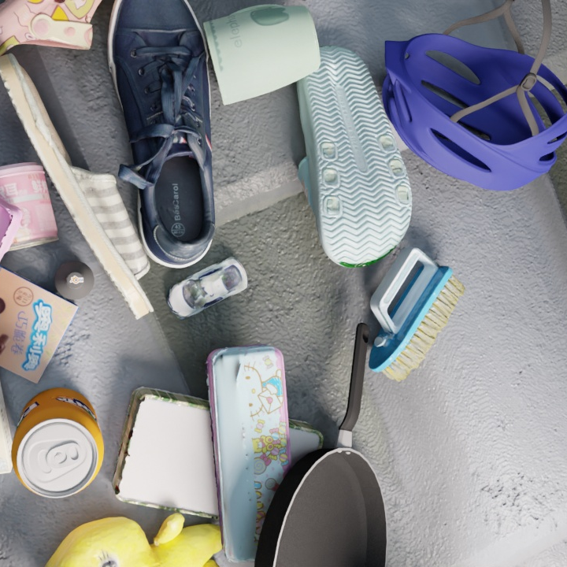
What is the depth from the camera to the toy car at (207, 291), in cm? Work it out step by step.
Opposite edges: (168, 306), (245, 269)
Real size across the view ≈ 8.9 cm
Apparent size = √((245 - 168)² + (306 - 269)²) = 85 px
Focal length ≈ 720 px
Distance = focal length × real size / apparent size = 720 × 8.9 / 85 = 75.4 cm
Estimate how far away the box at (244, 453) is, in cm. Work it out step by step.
Opposite edges: (235, 347), (253, 561)
Real size across the view ≈ 21.3 cm
Apparent size = √((253 - 235)² + (561 - 347)²) = 215 px
Distance = focal length × real size / apparent size = 720 × 21.3 / 215 = 71.3 cm
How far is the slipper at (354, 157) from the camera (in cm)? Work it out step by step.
Opposite edges: (321, 48), (388, 254)
Real size across the view ≈ 22.9 cm
Apparent size = √((388 - 321)² + (254 - 48)²) = 217 px
Distance = focal length × real size / apparent size = 720 × 22.9 / 217 = 76.0 cm
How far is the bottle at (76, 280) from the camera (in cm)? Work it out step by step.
Opposite edges: (74, 260), (74, 301)
Real size across the view ≈ 3.9 cm
Apparent size = 301 - 260 = 41 px
Distance = focal length × real size / apparent size = 720 × 3.9 / 41 = 68.5 cm
